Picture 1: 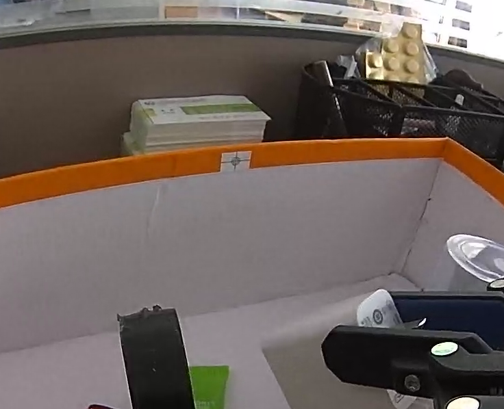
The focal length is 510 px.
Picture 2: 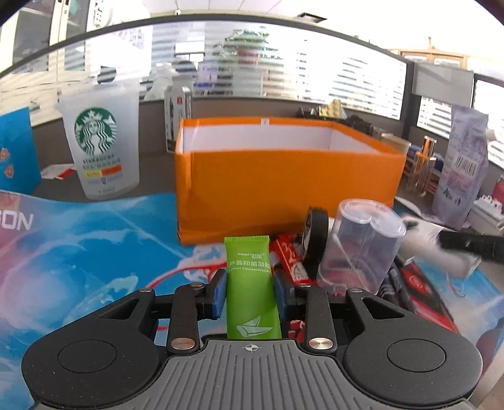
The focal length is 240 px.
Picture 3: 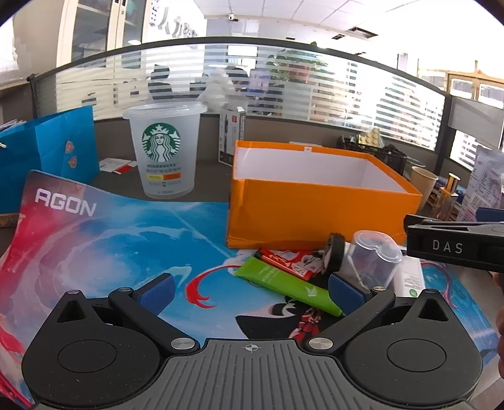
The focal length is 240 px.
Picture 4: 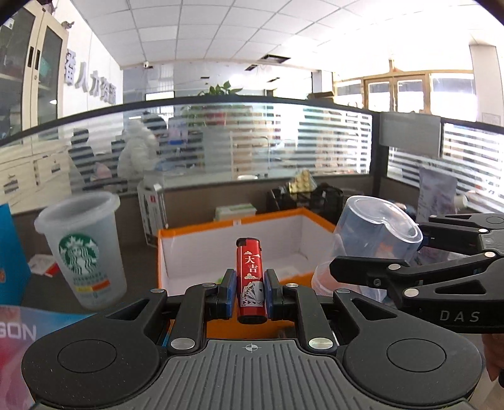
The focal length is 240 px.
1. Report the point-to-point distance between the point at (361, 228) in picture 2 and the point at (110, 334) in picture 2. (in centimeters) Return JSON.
{"value_cm": 17.1}
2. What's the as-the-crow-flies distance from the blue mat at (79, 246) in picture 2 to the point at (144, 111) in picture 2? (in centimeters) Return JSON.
{"value_cm": 39.4}
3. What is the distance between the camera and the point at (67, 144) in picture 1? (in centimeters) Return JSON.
{"value_cm": 38.6}
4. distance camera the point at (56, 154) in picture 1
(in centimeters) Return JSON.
{"value_cm": 38.6}
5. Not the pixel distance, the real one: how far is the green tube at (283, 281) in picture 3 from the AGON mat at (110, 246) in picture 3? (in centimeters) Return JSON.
{"value_cm": 25.2}
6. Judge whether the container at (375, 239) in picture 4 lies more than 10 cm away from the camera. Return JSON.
{"value": true}
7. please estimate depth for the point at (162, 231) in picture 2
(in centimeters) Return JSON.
{"value_cm": 26.9}
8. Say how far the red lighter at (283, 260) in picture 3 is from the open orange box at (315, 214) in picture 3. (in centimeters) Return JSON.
{"value_cm": 7.2}
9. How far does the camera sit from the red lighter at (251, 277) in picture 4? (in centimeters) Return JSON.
{"value_cm": 13.2}
